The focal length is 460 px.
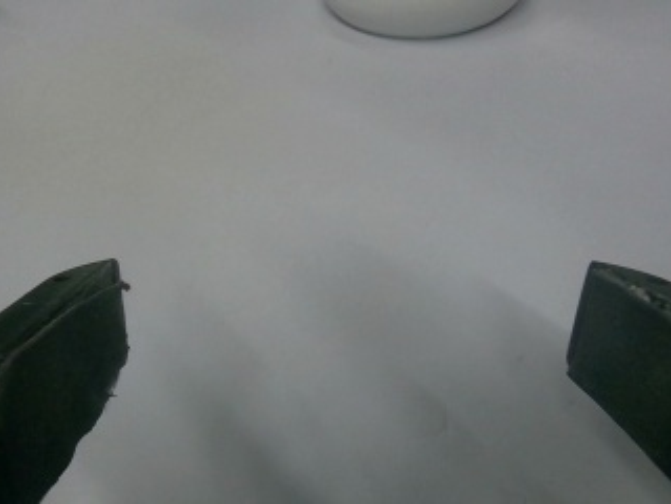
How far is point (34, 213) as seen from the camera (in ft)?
0.585

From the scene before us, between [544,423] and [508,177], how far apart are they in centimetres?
9.2

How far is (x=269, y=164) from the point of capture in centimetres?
18.9

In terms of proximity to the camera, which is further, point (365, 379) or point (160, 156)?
point (160, 156)

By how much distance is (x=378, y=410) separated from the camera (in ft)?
0.415

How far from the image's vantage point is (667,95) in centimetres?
20.5

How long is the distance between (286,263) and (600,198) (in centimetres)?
11.5

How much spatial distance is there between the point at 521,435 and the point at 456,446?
0.017 m

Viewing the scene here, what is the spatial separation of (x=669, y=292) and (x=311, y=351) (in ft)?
0.291

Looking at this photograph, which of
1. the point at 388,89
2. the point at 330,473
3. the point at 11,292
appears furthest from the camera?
the point at 388,89

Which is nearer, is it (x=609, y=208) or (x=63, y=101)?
(x=609, y=208)

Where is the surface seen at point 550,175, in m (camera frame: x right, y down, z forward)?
(0.081, -0.029, 0.178)

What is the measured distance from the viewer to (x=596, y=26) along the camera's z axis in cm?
24.3

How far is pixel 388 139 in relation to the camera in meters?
0.196

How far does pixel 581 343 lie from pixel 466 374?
47mm

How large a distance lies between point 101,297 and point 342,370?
3.00 inches

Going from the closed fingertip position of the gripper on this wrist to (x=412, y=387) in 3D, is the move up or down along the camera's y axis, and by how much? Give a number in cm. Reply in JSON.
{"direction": "down", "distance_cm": 3.2}

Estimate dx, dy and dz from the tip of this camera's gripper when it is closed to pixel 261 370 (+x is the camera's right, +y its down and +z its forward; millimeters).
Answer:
(-22, 29, 22)

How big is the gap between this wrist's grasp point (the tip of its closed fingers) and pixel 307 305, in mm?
37

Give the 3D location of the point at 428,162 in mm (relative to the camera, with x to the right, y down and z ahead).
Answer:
(37, -36, 186)

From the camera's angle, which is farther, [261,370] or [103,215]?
[103,215]

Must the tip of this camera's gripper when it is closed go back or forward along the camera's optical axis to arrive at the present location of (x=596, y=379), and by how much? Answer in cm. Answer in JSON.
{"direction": "back", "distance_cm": 2.6}

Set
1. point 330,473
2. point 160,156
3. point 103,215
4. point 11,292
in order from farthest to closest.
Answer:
1. point 160,156
2. point 103,215
3. point 11,292
4. point 330,473

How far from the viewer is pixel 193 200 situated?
17.8 centimetres

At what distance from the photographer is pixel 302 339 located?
14.0cm

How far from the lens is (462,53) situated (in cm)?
23.3

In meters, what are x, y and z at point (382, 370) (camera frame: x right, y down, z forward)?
(0.013, 0.034, 0.133)
